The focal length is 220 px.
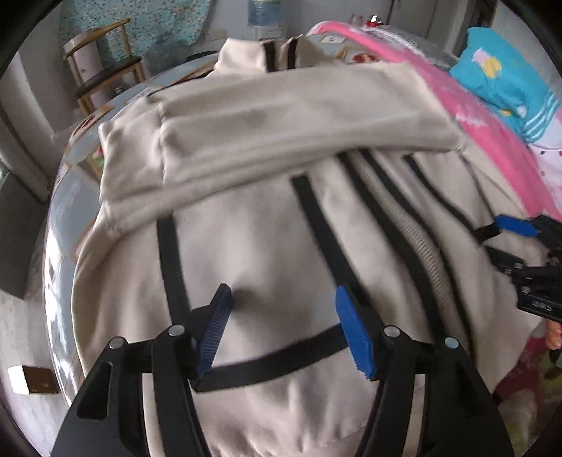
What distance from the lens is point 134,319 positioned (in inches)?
4.22

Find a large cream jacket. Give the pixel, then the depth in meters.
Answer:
(266,253), 0.127 meters

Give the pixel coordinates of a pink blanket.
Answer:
(491, 134)

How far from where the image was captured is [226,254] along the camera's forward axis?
0.127 m

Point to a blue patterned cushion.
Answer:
[502,81]

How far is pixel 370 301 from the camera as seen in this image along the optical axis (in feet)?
0.362

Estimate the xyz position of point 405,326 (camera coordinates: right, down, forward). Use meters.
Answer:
(0.070, 0.050, 0.099)

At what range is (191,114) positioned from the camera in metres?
0.175

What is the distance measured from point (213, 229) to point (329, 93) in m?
0.210

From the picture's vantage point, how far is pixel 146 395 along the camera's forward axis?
0.274 feet

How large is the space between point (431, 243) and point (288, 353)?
4.64 inches

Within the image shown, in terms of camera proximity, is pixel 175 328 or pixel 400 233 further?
pixel 400 233

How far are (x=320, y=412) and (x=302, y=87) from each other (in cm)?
30.1

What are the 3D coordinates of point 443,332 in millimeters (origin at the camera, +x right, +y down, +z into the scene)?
(102, 60, 97)

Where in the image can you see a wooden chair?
[102,73]

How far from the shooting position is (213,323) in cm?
8.3

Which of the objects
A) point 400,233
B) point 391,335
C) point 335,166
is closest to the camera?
point 391,335

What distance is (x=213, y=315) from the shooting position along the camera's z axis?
0.084 meters

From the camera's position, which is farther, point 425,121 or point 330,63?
point 330,63

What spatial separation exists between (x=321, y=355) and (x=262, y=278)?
2.13 inches

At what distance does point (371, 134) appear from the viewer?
6.69 inches
